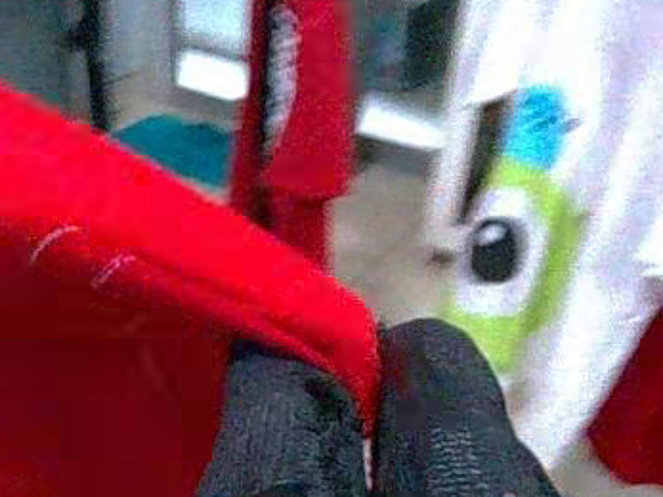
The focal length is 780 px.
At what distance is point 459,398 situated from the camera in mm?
71

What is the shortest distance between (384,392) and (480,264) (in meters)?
0.88

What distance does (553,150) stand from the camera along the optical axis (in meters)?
0.87

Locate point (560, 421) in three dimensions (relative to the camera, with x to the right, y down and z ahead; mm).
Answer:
(259, 196, 857)

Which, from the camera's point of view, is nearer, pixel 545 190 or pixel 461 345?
pixel 461 345

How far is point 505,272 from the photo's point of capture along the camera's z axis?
36.04 inches

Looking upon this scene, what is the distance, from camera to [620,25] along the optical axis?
2.656 feet

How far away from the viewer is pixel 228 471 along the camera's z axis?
0.206 ft

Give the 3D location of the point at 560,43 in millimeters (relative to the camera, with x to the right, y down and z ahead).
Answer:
(255, -228, 872)

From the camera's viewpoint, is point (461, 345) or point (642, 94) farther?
point (642, 94)

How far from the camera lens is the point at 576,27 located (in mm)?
856

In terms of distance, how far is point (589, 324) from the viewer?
81.4 centimetres

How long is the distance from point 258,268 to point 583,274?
0.79 m

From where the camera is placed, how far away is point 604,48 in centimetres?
82.9

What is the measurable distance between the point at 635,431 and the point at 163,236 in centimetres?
90.9

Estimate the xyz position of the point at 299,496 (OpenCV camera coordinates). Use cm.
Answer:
(-0.3, 2.0, 6.0)

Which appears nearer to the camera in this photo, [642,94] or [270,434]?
[270,434]

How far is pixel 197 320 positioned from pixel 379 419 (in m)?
0.02

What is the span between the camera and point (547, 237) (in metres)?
0.89
